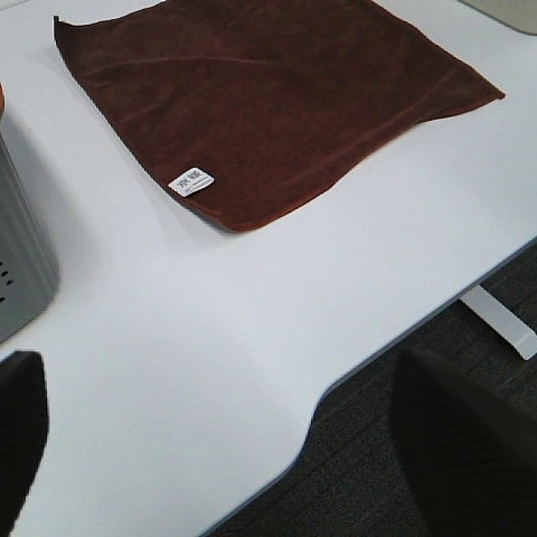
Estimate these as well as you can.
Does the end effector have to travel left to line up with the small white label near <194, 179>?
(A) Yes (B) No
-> A
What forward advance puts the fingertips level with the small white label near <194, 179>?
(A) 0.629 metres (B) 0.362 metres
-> B
